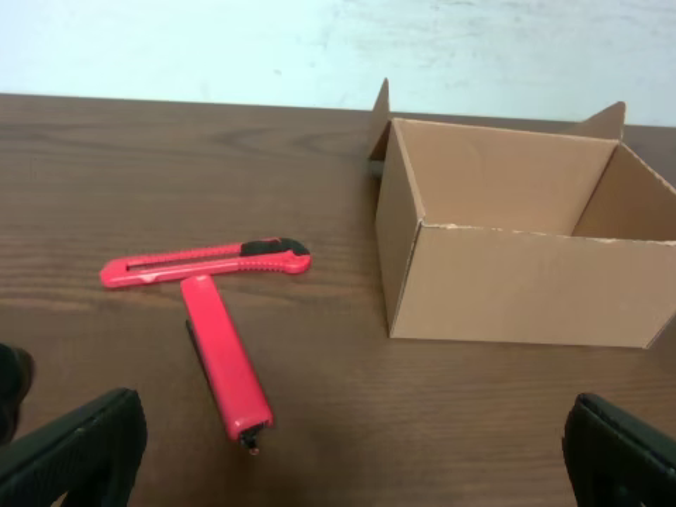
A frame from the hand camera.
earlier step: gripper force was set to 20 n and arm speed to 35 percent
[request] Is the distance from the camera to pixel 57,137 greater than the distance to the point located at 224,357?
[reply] yes
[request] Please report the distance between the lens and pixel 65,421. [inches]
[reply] 3
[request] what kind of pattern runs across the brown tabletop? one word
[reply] woodgrain
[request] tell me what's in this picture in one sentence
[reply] an open cardboard box sits on a brown table to the right of a red box cutter and another long red object, with dark gripper fingers at the bottom corners.
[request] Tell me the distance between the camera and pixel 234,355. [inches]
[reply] 10
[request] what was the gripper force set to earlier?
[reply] 20 n
